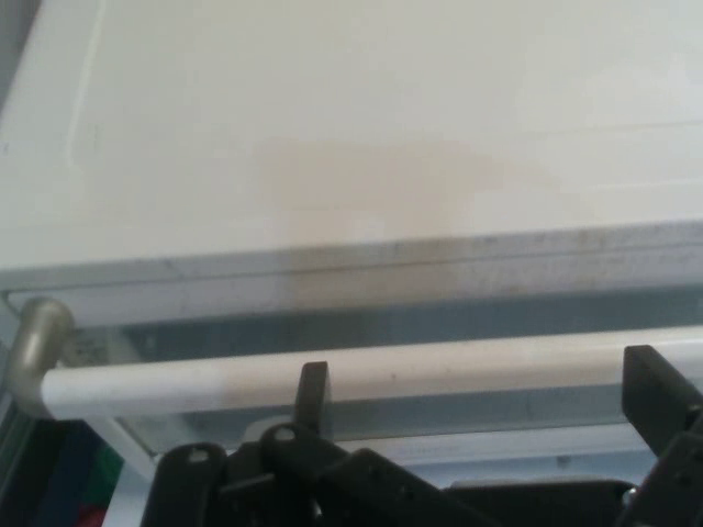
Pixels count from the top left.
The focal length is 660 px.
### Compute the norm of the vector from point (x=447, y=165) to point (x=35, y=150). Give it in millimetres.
Somewhere around 200 mm.

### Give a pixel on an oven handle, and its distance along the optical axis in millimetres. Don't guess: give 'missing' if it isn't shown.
(x=363, y=377), 270 mm

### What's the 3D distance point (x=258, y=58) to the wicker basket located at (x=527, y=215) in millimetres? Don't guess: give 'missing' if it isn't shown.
missing

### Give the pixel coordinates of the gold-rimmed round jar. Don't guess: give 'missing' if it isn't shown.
missing

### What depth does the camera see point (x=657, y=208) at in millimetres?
About 287 mm.

